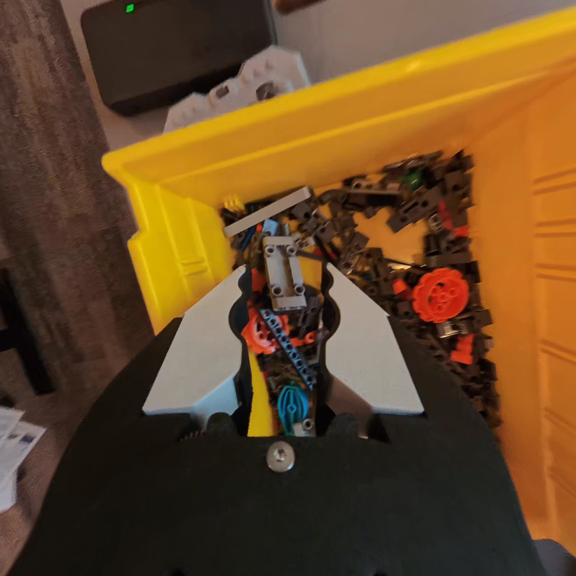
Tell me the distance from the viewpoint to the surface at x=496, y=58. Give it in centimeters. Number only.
8.5
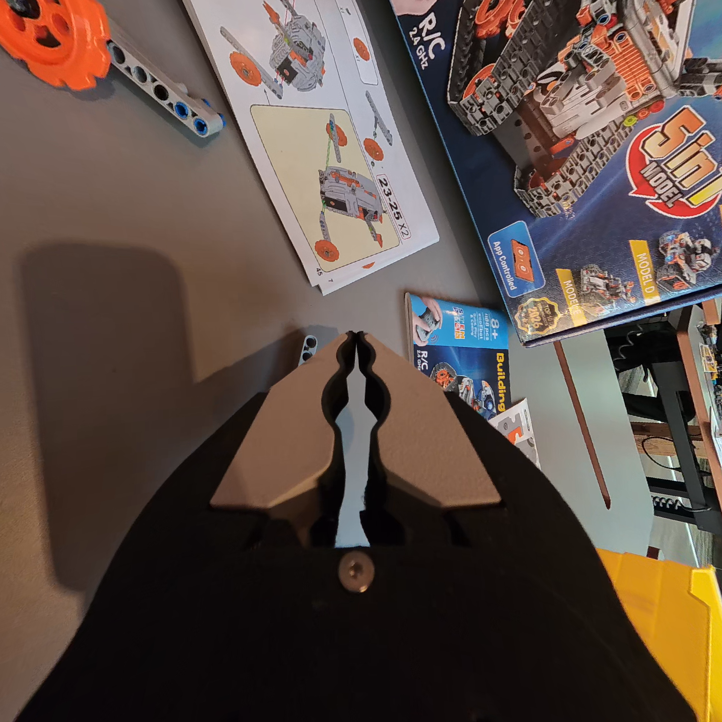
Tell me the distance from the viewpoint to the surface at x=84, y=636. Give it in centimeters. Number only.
4.6
